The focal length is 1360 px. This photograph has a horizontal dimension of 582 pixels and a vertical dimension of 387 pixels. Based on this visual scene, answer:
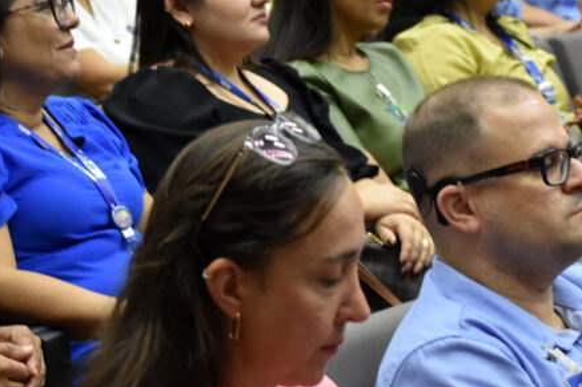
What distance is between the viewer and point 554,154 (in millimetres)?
1806

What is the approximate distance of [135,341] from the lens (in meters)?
1.39

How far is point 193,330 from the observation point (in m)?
1.40

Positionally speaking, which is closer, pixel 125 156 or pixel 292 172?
pixel 292 172

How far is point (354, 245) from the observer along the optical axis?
1429 millimetres

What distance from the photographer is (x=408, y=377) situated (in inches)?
65.5

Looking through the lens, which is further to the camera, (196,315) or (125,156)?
(125,156)

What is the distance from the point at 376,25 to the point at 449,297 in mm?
1511

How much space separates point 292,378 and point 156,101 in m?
1.34

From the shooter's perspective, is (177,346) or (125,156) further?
(125,156)

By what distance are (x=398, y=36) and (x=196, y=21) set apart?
0.94 metres

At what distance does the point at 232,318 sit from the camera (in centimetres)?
140

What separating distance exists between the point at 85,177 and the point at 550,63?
189 centimetres

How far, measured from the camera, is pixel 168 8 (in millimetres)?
2778

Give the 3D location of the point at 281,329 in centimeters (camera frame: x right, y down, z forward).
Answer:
(-1, 14, 139)

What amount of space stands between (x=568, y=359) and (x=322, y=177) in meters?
0.54

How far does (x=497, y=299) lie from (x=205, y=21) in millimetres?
1200

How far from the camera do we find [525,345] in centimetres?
173

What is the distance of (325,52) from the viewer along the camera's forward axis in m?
3.17

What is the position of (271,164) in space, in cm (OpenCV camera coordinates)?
(-2, -3, 138)

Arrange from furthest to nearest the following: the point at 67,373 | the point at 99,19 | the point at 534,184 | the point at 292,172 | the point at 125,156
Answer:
the point at 99,19, the point at 125,156, the point at 67,373, the point at 534,184, the point at 292,172

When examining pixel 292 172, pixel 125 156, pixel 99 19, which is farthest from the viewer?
pixel 99 19

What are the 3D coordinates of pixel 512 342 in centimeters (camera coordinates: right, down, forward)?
(28, 19, 172)
